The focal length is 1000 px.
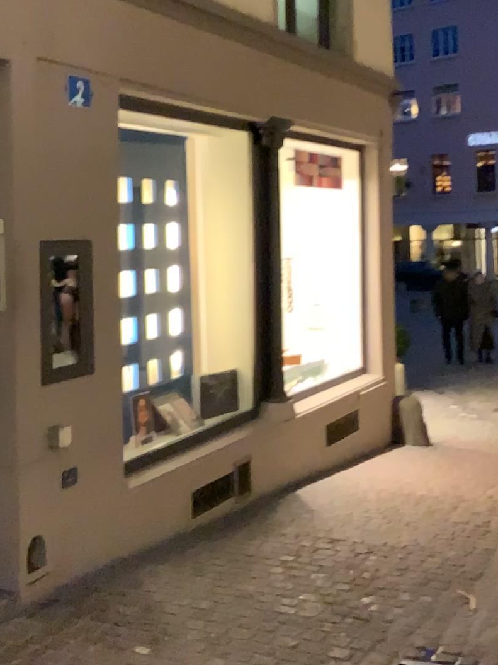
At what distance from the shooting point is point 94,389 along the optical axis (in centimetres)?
494

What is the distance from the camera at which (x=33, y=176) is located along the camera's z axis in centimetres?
455

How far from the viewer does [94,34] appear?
4756 mm

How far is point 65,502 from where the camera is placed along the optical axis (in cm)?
482

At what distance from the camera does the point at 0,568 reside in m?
4.49

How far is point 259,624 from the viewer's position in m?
4.35
